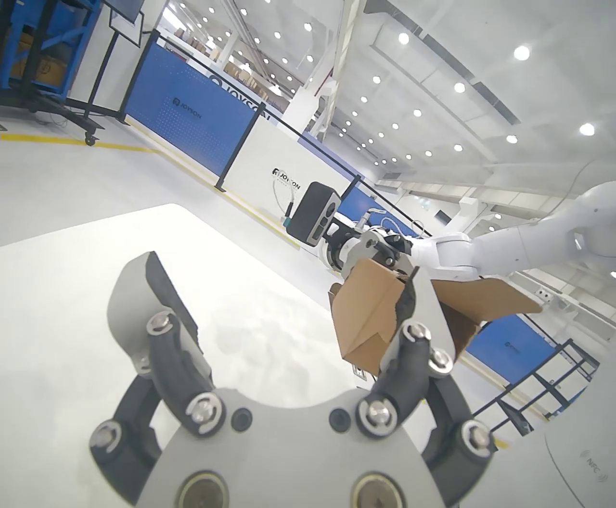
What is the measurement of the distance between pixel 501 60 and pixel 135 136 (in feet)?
15.920

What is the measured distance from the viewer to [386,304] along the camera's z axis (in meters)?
0.168

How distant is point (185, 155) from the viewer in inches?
118.12

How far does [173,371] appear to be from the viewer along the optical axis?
6.5cm

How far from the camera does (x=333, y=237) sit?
33.4cm

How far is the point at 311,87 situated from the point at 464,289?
17.143ft

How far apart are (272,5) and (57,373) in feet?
18.992

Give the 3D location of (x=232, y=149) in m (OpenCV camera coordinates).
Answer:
(-0.778, -1.370, 2.878)

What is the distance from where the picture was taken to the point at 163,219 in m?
0.522

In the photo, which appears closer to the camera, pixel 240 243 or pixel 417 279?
pixel 417 279

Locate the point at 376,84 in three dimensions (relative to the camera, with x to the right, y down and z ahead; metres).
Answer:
(1.742, -3.670, 4.706)

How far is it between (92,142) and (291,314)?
2469 mm

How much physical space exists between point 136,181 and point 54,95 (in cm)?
120.6

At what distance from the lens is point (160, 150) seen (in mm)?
2935

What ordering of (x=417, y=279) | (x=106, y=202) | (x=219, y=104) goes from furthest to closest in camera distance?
(x=219, y=104)
(x=106, y=202)
(x=417, y=279)

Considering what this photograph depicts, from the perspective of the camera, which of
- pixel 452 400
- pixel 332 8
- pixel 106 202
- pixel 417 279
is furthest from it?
pixel 332 8

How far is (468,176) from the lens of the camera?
5.399 m

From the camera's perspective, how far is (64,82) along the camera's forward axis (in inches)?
74.60

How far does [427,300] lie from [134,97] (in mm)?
3919

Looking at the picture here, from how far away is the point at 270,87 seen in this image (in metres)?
5.148

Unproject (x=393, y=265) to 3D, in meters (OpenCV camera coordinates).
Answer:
(0.105, 0.007, 0.242)

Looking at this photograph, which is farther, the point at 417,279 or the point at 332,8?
the point at 332,8

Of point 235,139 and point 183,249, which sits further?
point 235,139
